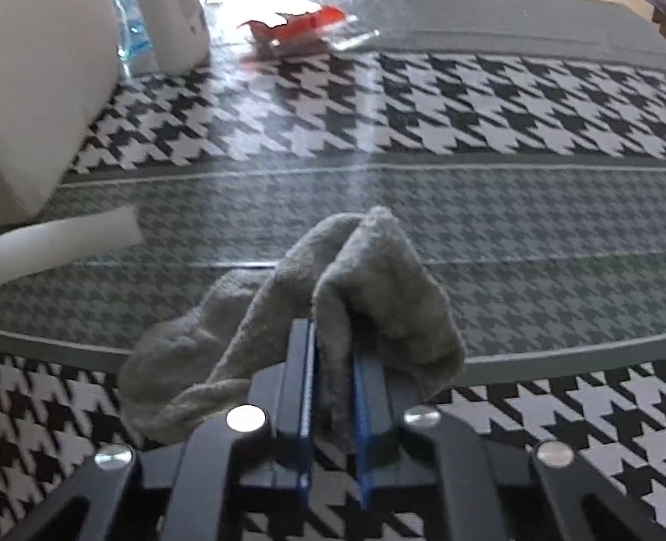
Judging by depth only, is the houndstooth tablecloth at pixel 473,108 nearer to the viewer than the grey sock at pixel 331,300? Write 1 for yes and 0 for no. 0
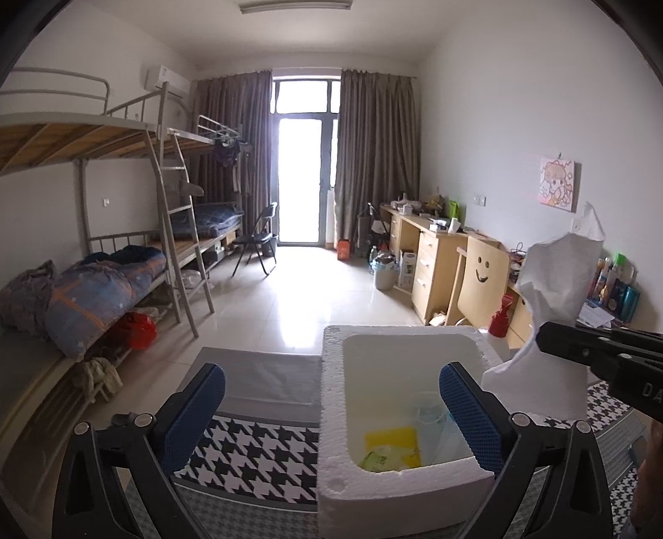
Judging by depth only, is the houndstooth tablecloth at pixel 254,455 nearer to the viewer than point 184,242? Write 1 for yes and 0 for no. 1
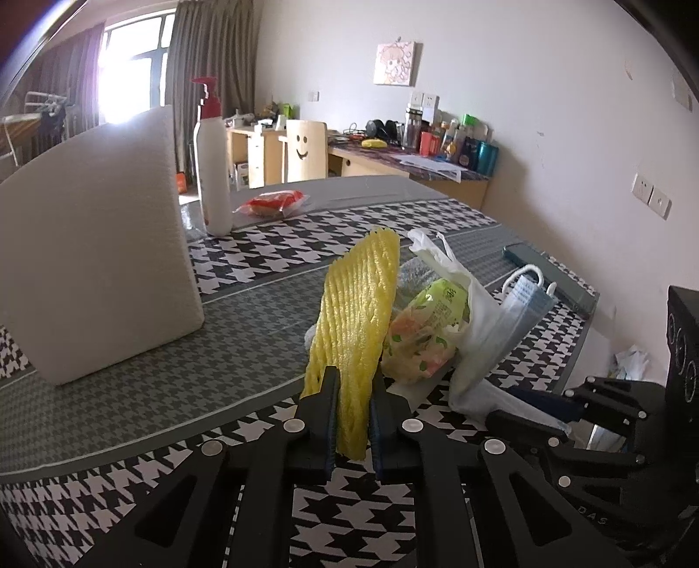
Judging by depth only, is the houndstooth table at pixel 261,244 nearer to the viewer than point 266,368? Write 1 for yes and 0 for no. 0
